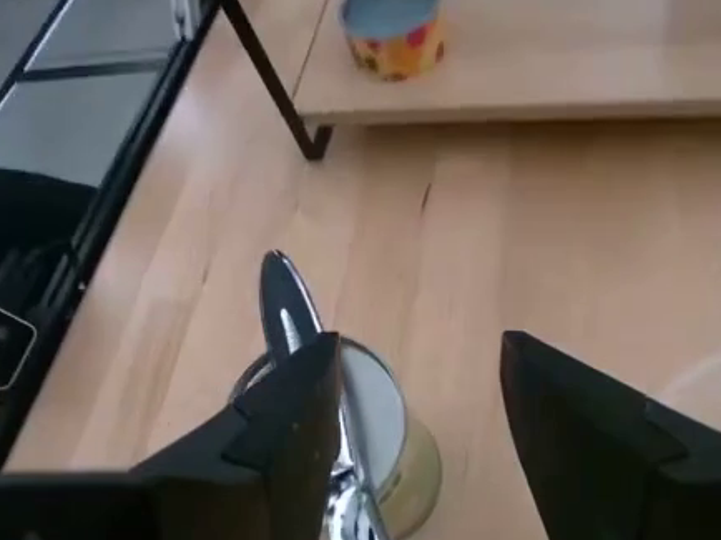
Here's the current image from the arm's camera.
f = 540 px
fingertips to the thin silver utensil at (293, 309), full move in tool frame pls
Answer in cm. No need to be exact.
Left 4 cm, down 3 cm, forward 8 cm
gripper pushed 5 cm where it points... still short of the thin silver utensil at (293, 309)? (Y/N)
Y
